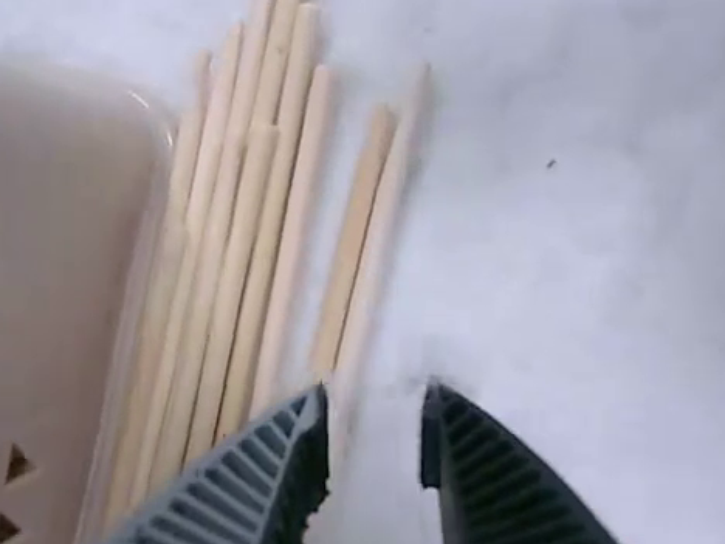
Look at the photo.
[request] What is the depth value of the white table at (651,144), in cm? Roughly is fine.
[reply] 15
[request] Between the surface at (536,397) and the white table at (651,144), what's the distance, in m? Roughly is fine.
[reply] 0.06
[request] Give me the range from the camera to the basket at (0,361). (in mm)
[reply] 137
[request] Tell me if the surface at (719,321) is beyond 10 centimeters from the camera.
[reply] yes
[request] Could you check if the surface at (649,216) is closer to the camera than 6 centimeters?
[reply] no
